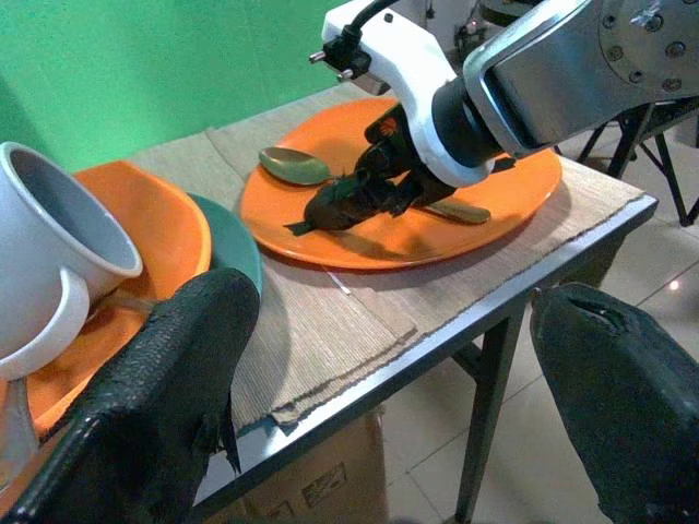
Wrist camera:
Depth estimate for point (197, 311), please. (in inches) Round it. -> Depth: 3 in.
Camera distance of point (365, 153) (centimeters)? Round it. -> I'd say 26 cm.
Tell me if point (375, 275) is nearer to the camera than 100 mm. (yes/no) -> No.
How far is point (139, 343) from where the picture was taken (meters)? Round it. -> About 0.07 m.
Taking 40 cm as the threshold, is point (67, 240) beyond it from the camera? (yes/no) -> No.
